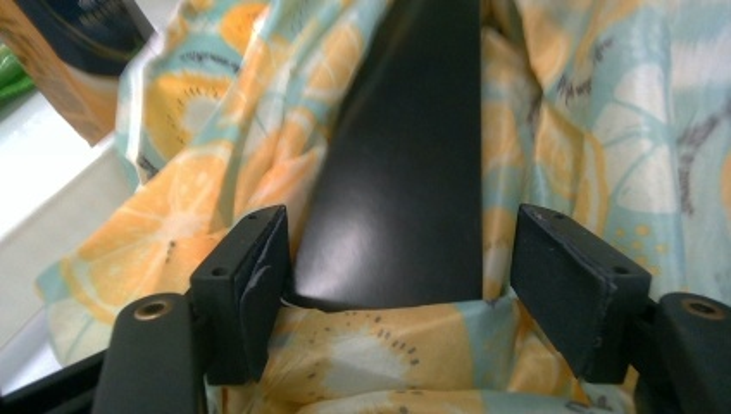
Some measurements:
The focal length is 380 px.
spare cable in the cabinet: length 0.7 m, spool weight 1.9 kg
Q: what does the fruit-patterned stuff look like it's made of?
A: Thin, shiny fabric
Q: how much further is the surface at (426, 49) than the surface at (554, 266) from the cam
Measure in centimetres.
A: 5.5
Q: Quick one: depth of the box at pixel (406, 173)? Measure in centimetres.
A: 10.3
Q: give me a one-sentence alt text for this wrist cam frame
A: A gripper's two black jaws are open over a flat black object lying on fruit-print fabric.
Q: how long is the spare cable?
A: 0.7 m
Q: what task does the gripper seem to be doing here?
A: Probably picking up the black object
